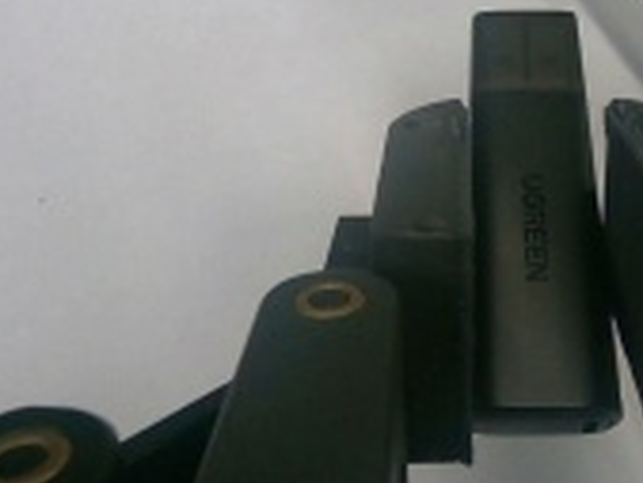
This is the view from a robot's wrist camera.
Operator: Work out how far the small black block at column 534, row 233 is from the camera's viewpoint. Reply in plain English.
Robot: Roughly 3.9 in.
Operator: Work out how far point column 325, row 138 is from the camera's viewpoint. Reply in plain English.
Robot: Roughly 6.4 in.
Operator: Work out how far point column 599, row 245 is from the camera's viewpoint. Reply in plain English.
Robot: Roughly 3.8 in.
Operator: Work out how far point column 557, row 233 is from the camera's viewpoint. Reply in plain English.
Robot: Roughly 3.9 in.
